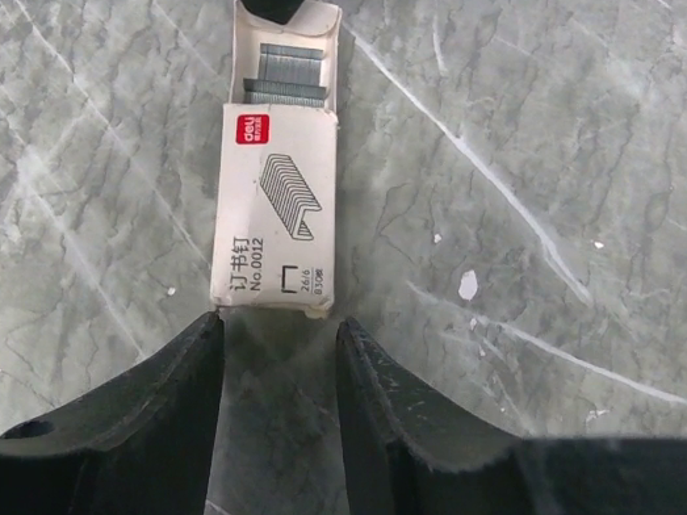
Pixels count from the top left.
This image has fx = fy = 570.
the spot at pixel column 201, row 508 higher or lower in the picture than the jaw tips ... lower
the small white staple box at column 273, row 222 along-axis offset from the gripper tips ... 0.019 m
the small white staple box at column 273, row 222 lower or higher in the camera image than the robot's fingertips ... higher
